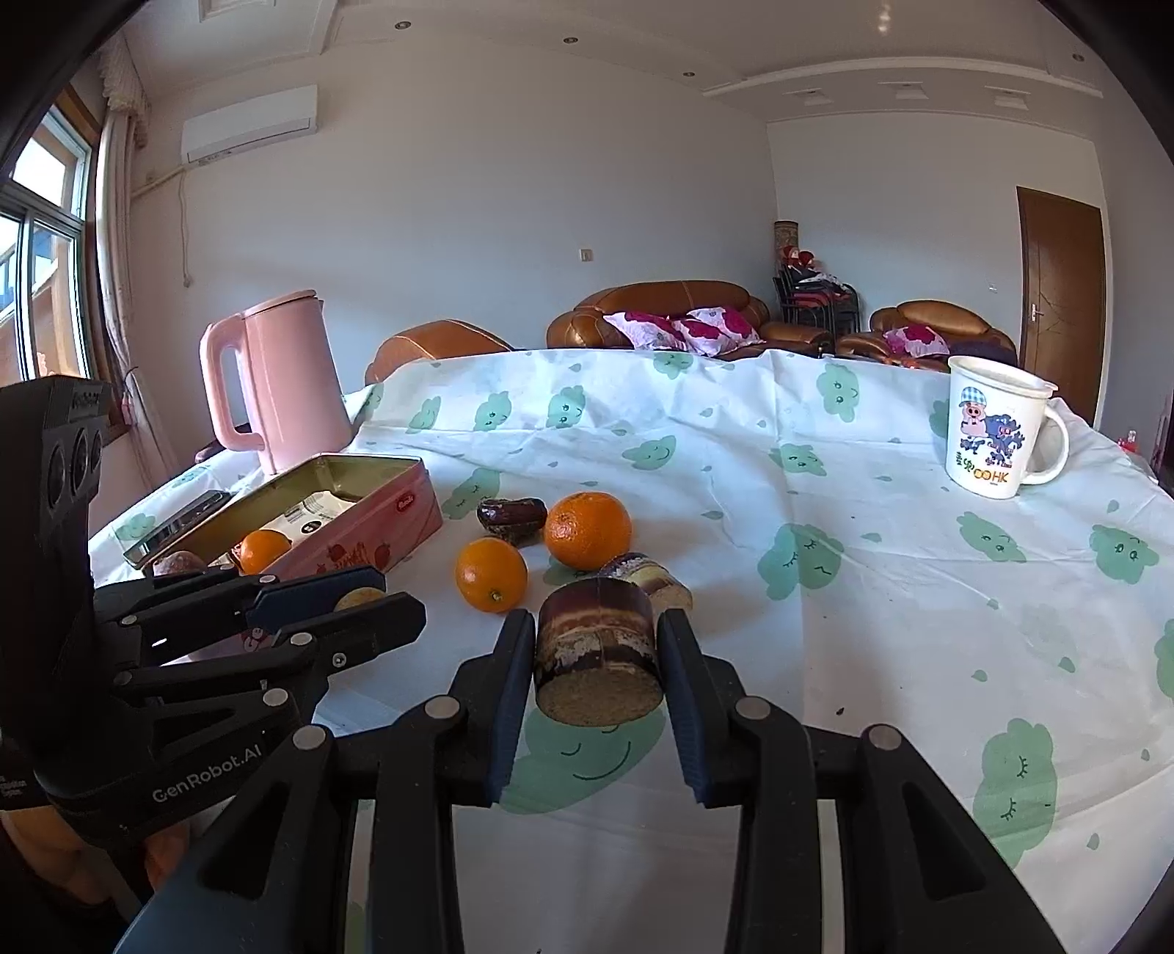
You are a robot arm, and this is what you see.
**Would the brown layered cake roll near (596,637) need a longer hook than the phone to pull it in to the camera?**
No

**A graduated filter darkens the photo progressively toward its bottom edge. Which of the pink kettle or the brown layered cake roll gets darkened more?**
The brown layered cake roll

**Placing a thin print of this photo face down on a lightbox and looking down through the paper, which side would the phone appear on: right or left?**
Right

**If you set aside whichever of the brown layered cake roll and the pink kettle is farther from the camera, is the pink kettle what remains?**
No

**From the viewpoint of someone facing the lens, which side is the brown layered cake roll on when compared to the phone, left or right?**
Left

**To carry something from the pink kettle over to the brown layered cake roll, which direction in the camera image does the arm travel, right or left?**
Right

